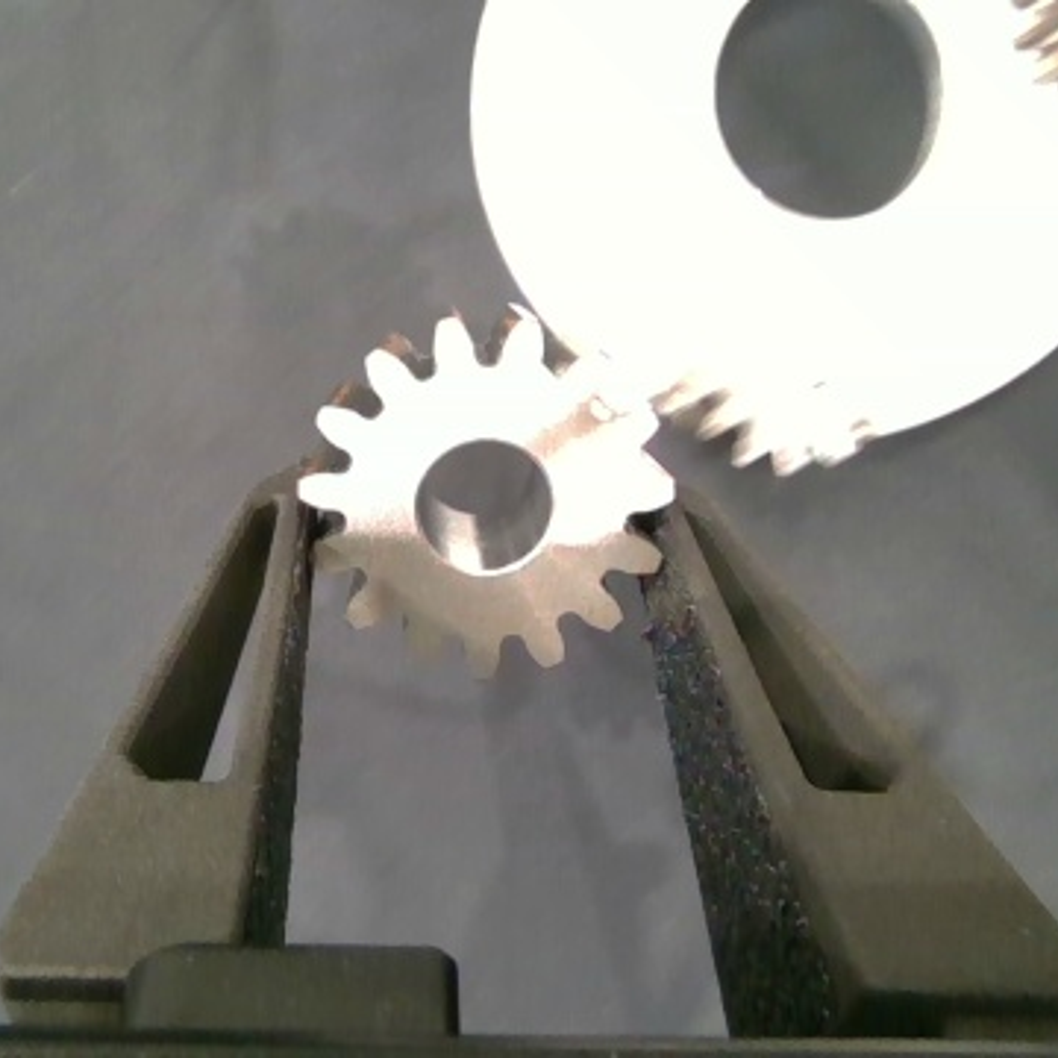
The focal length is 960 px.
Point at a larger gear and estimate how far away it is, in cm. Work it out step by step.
Location: (483, 562)
Endpoints: (374, 417), (618, 606)
Size in pixels = √((618 - 374)² + (606 - 417)²) = 309 px
True size ≈ 3.5 cm
Distance from the camera = focal length · true size / size in pixels = 960 · 3.5 / 309 = 10.9 cm
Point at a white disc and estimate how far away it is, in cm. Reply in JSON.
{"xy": [894, 307], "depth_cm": 19.6}
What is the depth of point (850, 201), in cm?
20.0
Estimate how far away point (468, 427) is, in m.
0.104
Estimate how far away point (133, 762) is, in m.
0.079
